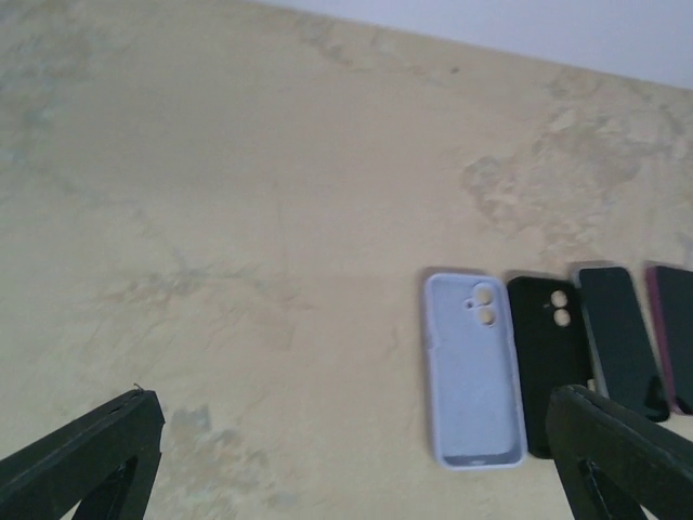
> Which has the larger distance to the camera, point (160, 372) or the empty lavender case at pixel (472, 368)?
the empty lavender case at pixel (472, 368)
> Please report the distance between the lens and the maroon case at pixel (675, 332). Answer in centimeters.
41.2 cm
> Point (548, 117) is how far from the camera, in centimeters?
46.9 cm
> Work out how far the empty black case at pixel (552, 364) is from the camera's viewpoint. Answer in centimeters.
36.5 cm
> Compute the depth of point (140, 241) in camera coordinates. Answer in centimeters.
30.4 cm
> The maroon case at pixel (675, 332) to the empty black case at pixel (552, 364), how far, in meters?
0.153 m
